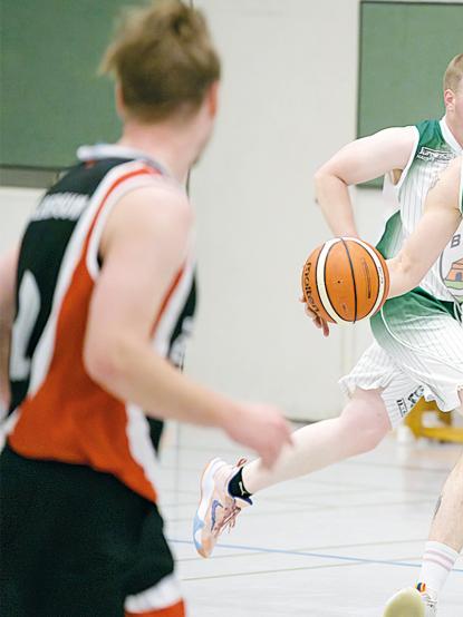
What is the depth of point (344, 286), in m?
8.98
